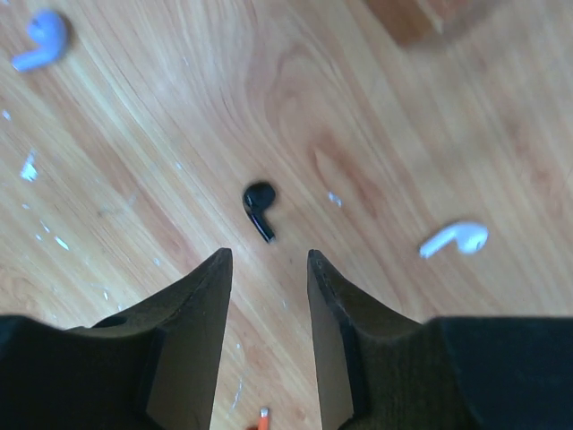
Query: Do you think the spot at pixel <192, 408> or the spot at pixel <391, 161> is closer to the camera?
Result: spot at pixel <192, 408>
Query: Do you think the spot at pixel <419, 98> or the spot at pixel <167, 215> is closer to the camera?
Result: spot at pixel <419, 98>
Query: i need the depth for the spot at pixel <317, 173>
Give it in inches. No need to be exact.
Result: 7
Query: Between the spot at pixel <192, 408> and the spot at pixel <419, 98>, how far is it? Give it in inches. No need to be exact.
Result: 6
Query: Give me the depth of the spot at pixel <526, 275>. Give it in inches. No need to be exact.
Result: 7
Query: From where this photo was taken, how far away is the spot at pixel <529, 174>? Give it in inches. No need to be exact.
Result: 7
